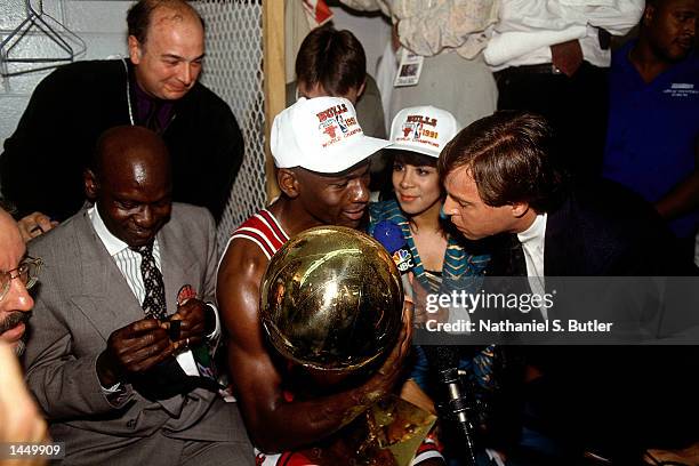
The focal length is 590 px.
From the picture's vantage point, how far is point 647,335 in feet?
7.80

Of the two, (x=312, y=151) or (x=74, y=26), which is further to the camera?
(x=74, y=26)

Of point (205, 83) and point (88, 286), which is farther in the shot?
point (205, 83)

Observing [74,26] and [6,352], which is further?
[74,26]

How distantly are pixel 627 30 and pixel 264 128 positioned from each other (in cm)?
210

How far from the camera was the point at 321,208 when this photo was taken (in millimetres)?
2441

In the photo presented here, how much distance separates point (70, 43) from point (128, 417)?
7.66ft

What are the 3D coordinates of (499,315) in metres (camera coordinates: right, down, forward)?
(0.70, 0.39, 2.72)

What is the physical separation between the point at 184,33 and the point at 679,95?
9.98 feet

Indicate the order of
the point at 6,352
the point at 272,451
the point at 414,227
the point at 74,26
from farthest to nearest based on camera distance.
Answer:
the point at 74,26
the point at 414,227
the point at 272,451
the point at 6,352

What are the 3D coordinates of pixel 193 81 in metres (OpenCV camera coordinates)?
(-0.86, -0.83, 3.21)

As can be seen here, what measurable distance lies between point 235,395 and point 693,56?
3479 mm

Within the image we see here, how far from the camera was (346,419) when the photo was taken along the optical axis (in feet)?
6.59

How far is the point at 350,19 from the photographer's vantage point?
18.0ft

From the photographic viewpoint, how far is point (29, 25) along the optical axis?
2.75m

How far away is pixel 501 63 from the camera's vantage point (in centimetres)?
344

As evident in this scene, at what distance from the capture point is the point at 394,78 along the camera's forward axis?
391 cm

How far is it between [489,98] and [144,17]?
200 cm

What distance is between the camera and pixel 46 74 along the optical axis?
3.16 meters

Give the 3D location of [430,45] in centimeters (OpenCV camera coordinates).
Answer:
(48, -111, 347)

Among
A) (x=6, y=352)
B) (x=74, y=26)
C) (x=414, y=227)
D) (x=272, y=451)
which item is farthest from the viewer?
(x=74, y=26)

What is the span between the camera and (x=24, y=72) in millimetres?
3062

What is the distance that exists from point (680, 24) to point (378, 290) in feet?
9.80
